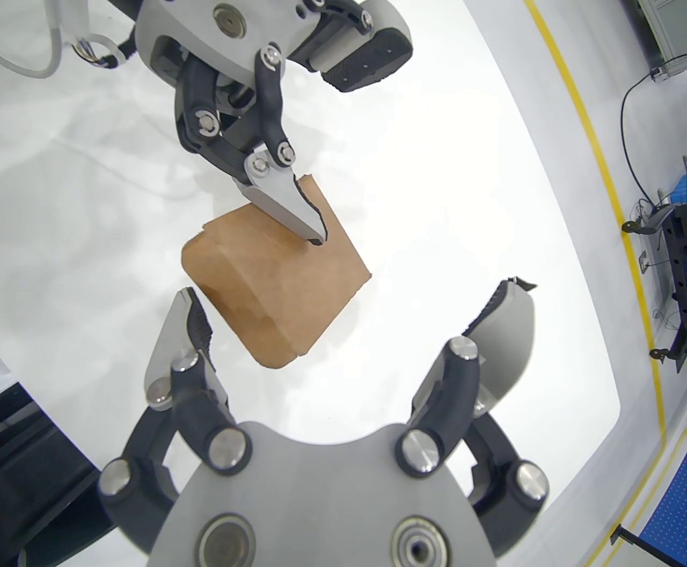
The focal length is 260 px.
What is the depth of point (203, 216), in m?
0.23
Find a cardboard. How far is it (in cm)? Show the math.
Pixel: (277, 288)
Edge pixels: (239, 208), (317, 338)
Size in the image = sqrt((317 - 239)^2 + (338 - 208)^2) = 152 px
Real size ≈ 8.0 cm
Distance = focal length * real size / size in the image = 260 * 8.0 / 152 = 13.7 cm
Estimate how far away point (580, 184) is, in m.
1.26
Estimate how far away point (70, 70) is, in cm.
19.5
